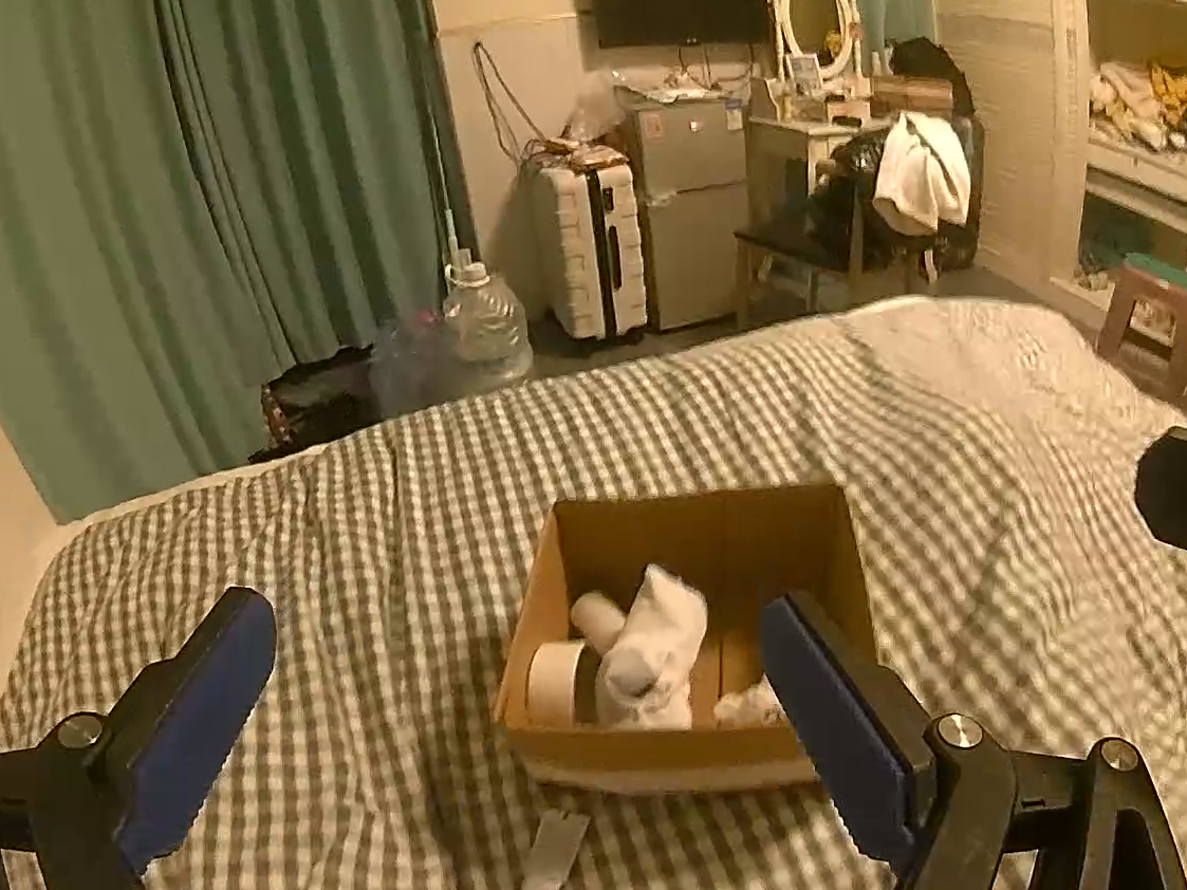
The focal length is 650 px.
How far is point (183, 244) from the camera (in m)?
1.708
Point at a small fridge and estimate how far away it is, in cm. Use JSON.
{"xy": [686, 197], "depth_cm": 205.9}
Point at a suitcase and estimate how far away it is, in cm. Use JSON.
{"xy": [591, 249], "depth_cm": 204.5}
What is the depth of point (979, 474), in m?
0.464
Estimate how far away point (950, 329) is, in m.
0.758
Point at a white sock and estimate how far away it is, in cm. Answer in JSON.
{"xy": [654, 651], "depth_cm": 37.0}
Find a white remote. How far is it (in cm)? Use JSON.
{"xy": [543, 889], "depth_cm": 33.4}
